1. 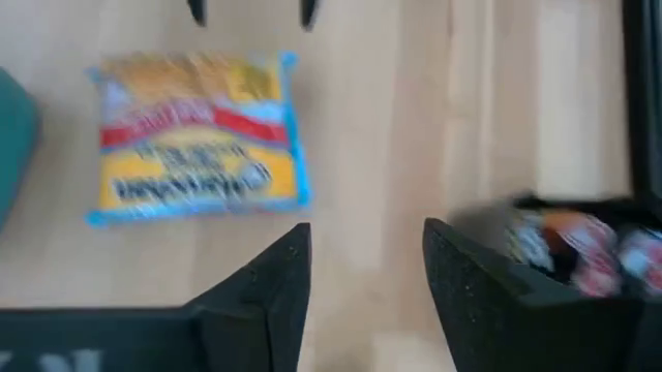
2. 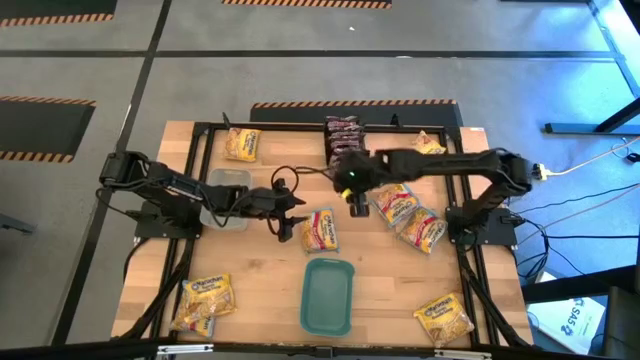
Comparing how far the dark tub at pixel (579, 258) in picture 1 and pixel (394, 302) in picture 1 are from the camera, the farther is pixel (394, 302) in picture 1.
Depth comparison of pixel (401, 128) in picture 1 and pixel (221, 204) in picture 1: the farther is pixel (401, 128) in picture 1.
